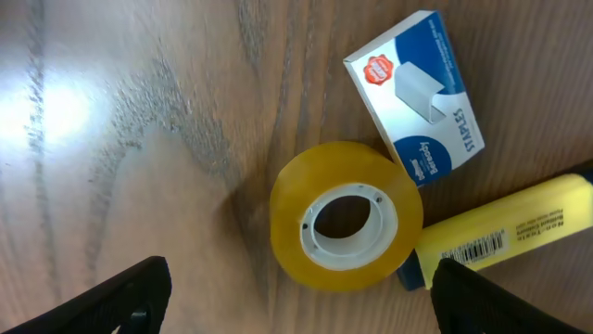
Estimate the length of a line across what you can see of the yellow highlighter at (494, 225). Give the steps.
Actual size ≈ 2.5 cm
Edges: (486, 204), (507, 259)
Size in the image = √((507 - 486)² + (259 - 204)²) = 59 px
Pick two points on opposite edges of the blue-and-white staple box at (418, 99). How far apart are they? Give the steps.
Actual size ≈ 3.1 cm
Edges: (374, 122), (461, 78)
Size in the image = √((461 - 374)² + (122 - 78)²) = 97 px
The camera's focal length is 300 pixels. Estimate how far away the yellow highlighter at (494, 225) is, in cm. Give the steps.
Depth = focal length · actual size / size in the image = 300 · 2.5 / 59 = 12.7 cm
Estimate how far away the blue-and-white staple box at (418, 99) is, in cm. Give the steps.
Depth = focal length · actual size / size in the image = 300 · 3.1 / 97 = 9.6 cm
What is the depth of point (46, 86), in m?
0.095
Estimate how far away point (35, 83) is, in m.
0.094
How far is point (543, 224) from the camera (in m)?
0.121
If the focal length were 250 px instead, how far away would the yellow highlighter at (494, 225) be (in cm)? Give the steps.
Depth = focal length · actual size / size in the image = 250 · 2.5 / 59 = 10.6 cm
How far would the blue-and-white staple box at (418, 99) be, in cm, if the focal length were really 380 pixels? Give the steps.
Depth = focal length · actual size / size in the image = 380 · 3.1 / 97 = 12.1 cm
